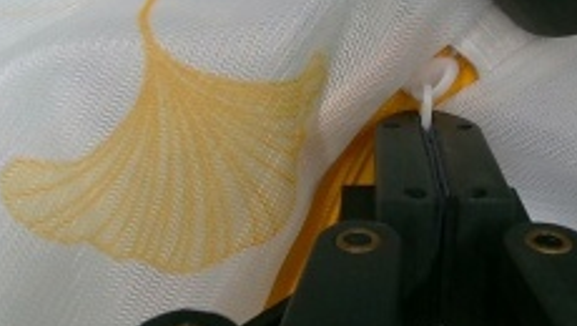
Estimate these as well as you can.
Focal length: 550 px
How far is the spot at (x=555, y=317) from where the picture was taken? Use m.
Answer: 0.045 m
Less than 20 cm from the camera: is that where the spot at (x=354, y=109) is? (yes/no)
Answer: yes
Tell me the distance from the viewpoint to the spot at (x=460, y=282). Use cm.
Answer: 6.7 cm
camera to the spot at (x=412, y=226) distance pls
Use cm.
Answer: 6.6 cm
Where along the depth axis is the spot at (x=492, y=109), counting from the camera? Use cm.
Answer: 8.7 cm
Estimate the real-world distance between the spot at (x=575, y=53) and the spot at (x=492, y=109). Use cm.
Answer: 1.6 cm
